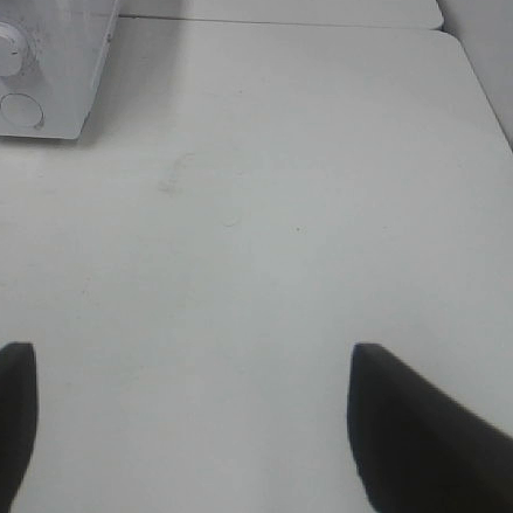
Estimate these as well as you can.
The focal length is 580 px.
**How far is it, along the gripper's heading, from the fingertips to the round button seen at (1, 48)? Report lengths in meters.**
Approx. 0.360 m.

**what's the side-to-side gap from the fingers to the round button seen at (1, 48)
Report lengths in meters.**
0.137 m to the left.

